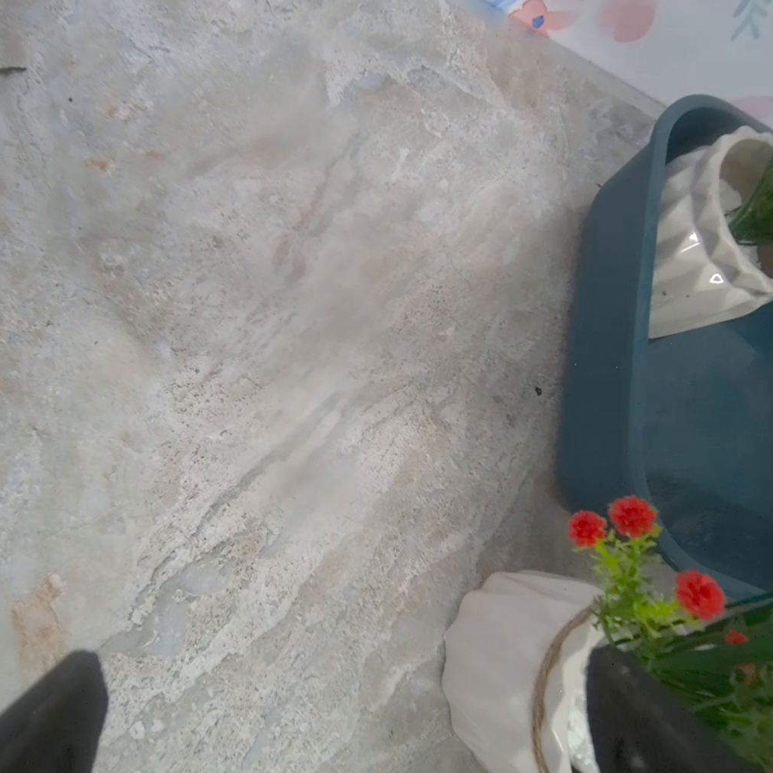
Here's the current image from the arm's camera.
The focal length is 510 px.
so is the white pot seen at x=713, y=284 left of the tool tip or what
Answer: No.
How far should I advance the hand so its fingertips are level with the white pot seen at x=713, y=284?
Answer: 7.8 inches.
